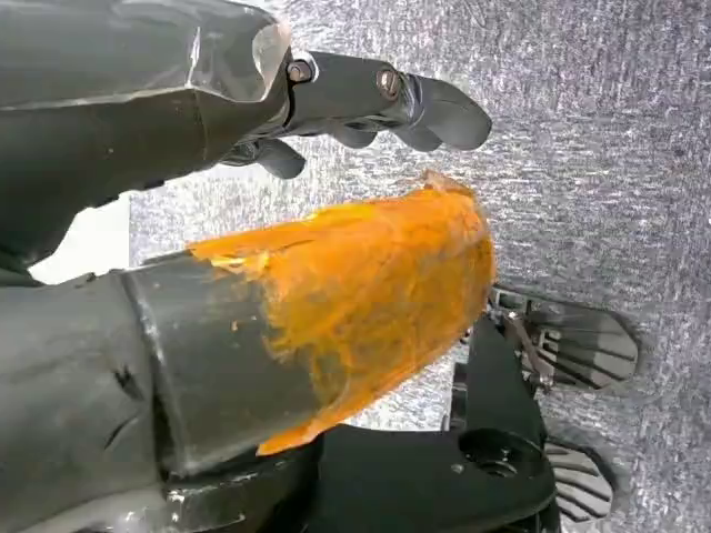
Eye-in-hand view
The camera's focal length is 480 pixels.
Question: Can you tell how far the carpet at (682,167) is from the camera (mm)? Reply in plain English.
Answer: The depth of the carpet at (682,167) is 512 mm.

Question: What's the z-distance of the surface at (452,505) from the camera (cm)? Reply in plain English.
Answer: From where the picture was taken, the surface at (452,505) is about 22.0 cm away.

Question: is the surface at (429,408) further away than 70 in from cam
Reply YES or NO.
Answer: NO

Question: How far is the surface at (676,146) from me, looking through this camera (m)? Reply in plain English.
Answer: The surface at (676,146) appears at a camera distance of 0.514 m.

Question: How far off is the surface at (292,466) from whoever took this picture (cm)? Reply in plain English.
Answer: From where the picture was taken, the surface at (292,466) is about 18.1 cm away.

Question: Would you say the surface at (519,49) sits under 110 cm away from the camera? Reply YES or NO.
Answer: YES

